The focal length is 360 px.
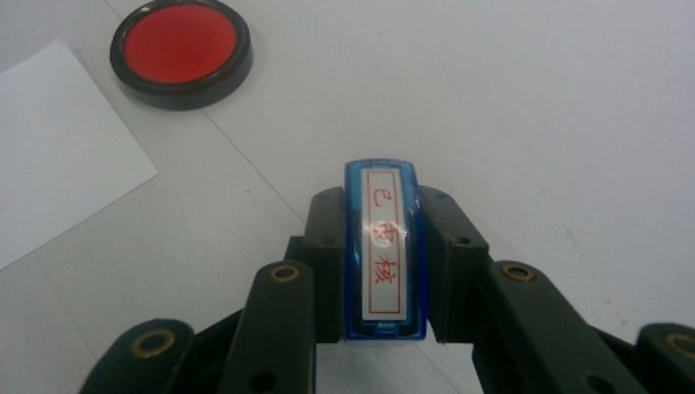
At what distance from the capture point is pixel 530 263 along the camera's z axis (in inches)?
6.04

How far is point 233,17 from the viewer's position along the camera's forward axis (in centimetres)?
18.9

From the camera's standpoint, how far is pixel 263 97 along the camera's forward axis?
18.3cm

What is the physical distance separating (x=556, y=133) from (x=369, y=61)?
106mm

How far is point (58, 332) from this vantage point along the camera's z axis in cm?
13.4

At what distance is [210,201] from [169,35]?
93 millimetres

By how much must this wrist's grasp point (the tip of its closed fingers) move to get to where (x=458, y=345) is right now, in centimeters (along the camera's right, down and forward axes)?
(3.5, 5.2, 2.6)

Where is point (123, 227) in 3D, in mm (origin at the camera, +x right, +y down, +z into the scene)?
(-95, 13, 152)

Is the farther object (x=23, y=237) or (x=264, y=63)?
(x=264, y=63)

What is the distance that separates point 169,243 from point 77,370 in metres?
0.053

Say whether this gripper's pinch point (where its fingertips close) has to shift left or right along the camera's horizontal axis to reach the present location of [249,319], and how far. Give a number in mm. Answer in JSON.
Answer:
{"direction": "left", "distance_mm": 25}

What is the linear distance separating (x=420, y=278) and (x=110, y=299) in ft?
0.409

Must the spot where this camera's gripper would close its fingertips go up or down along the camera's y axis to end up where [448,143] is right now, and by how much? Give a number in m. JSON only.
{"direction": "up", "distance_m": 0.033}

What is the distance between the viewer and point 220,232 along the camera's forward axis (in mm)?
153

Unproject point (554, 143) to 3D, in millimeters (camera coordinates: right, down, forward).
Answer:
(106, -27, 180)

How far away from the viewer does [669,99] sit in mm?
197

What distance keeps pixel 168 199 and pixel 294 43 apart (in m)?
0.109

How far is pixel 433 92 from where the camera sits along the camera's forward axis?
19.0 cm

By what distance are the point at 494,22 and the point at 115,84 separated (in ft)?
0.712

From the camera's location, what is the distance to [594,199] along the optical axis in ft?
0.551

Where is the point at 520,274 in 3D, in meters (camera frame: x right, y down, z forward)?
(0.035, 0.016, 0.071)

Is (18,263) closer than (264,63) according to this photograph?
Yes

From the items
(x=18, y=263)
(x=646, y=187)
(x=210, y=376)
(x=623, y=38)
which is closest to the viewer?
(x=210, y=376)

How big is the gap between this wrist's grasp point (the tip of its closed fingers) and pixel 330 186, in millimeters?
56

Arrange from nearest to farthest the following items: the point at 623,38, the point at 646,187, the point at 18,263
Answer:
1. the point at 18,263
2. the point at 646,187
3. the point at 623,38

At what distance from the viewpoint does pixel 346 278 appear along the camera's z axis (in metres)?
0.084

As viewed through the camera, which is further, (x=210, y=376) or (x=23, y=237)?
(x=23, y=237)
